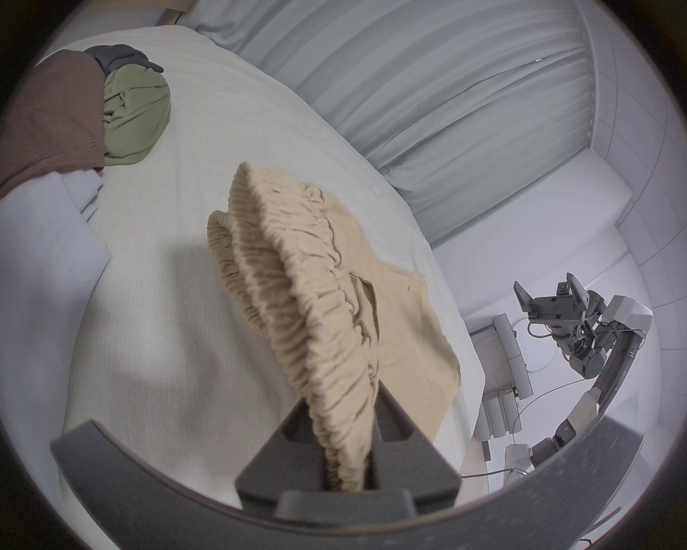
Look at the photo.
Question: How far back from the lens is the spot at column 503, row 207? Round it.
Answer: Around 1.5 m.

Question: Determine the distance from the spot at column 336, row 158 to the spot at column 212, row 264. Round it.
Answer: Best guess: 0.5 m.

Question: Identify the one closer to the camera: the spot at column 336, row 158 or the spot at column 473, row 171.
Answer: It looks like the spot at column 336, row 158 is nearer.

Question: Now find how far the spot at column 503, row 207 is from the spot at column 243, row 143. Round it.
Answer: I get 2.4 m.

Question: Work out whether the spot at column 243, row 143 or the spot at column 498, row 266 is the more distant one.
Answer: Farther: the spot at column 498, row 266

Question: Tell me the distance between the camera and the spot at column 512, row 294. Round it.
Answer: I'd say 1.8 m.

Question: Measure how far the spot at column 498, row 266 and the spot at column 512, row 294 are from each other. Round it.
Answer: 0.7 m

